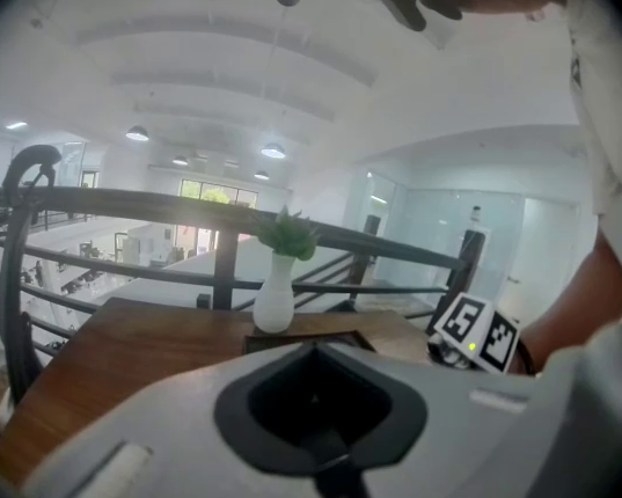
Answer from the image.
How far back from the lens is the point at (x=206, y=257), in centimetres? A rough figure will do. Say it as you would aloud.
one hundred eighty centimetres

How far does the point at (x=343, y=228) lie from the point of view of this shot, in centimetres? A rough figure will do. Say it as you would aloud.
sixty-six centimetres

quick check: the point at (x=247, y=258) or the point at (x=437, y=298) closer to cam?
the point at (x=247, y=258)

Distance between the point at (x=399, y=220) and the point at (x=349, y=118) please
Give it in centimetres. A rough figure will do. Say it as you would aloud.
two hundred fifty-two centimetres

what is distance of the point at (x=349, y=118) to the camera
Give it in centimetres. A rough figure will do. Say it as you would aloud.
two hundred ninety centimetres

How far off is the point at (x=399, y=220) from whoever took this picture, in centimetres? A rough figure will do. Say it as you would aloud.
three hundred ninety-eight centimetres

